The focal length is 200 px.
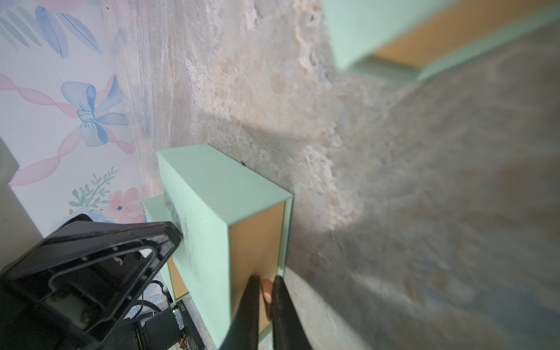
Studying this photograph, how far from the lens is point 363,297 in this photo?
7.4cm

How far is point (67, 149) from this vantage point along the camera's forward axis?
49.2 cm

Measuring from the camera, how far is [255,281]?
0.087 metres

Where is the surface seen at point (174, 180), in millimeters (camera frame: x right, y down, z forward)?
(-55, 3, 116)

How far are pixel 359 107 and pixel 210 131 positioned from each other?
0.368ft

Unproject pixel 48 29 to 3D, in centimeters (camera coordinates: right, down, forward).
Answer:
(-48.5, -30.2, 43.2)

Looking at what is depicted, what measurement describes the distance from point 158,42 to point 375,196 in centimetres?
23.1

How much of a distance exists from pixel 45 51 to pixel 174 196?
60.5cm

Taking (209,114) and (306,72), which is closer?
(306,72)

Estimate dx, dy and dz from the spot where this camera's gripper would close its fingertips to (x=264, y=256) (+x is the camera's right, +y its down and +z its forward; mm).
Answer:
(-2, -13, 1)

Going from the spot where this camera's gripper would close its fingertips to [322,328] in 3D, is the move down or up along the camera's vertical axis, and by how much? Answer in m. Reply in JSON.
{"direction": "down", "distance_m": 0.019}

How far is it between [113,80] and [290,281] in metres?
0.641

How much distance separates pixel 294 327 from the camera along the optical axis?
2.49 inches

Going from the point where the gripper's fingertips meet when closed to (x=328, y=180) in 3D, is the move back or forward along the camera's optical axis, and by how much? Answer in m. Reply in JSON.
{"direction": "back", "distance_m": 0.019}

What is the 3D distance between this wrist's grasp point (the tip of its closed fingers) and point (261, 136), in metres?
0.070

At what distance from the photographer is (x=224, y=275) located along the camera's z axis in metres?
0.087

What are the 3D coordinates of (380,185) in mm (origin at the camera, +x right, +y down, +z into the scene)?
(35, 3, 62)

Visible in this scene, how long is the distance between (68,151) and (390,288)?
0.698m

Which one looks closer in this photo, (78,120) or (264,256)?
(264,256)

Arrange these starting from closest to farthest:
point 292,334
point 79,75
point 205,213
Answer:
1. point 292,334
2. point 205,213
3. point 79,75

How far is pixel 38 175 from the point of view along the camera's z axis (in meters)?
0.477

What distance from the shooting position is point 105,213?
568 millimetres

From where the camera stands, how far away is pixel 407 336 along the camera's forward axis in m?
0.065

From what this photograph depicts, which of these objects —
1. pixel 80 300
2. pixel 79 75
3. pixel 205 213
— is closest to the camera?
pixel 205 213

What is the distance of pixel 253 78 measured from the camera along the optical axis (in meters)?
0.097

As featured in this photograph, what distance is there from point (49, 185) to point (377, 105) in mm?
725

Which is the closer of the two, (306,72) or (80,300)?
(306,72)
